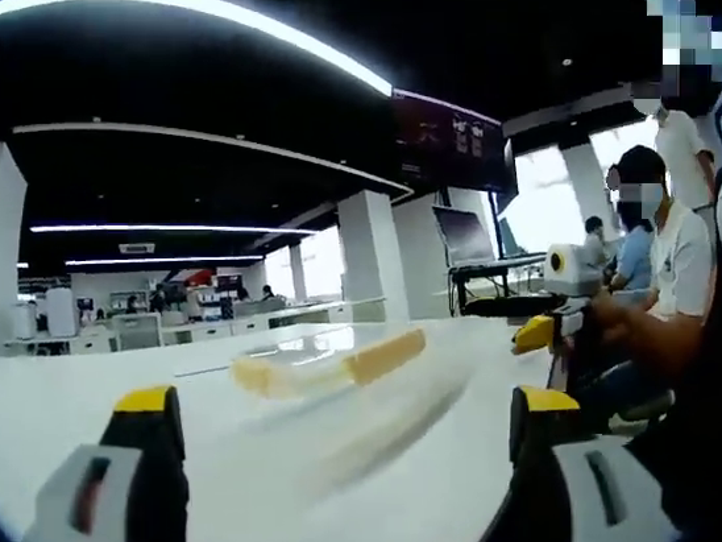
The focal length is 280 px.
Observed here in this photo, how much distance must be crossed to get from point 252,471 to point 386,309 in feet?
14.103

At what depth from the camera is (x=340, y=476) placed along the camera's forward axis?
6.15 inches

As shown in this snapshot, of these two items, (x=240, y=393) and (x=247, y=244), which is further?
(x=247, y=244)

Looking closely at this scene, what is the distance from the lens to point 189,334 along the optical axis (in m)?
2.172

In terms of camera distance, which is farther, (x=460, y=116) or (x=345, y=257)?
(x=345, y=257)

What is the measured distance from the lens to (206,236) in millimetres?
5513

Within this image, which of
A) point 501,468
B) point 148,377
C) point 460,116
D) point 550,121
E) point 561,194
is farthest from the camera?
point 561,194

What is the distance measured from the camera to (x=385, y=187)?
4.926 meters

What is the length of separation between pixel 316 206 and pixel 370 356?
5.379 m

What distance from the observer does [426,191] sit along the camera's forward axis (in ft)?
16.553

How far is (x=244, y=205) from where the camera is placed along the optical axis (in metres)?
4.565

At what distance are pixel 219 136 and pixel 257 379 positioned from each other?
307.6 cm

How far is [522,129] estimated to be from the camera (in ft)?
10.572

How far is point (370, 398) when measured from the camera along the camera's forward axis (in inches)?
12.03

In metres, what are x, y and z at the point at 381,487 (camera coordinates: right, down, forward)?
(0.015, 0.139, 0.139)

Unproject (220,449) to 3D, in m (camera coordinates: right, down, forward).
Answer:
(-0.124, 0.164, 0.191)

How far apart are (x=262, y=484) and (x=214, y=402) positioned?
21.9 cm

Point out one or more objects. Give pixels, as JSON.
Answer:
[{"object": "white table", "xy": [75, 391]}, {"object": "clear storage box", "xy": [328, 368]}]
